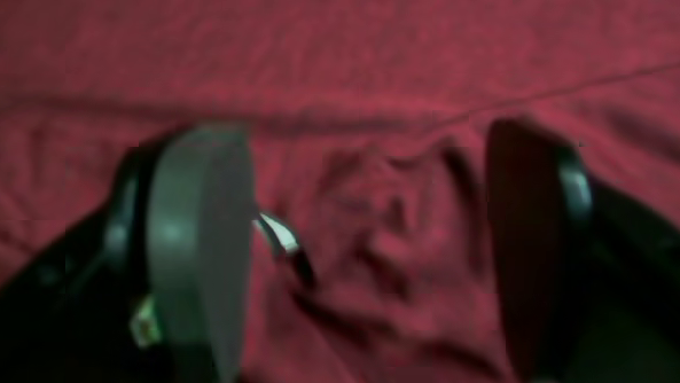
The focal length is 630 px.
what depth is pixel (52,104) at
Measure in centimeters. Around 23.5 cm
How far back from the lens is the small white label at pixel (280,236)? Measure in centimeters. Around 22.0 cm
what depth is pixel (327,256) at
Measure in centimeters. Around 21.8 cm
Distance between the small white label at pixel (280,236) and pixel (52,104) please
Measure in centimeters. Around 9.9 cm
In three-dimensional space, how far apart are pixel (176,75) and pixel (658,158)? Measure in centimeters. Around 17.9 cm
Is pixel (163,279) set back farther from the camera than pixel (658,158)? Nope
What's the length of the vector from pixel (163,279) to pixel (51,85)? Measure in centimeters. Around 18.5 cm
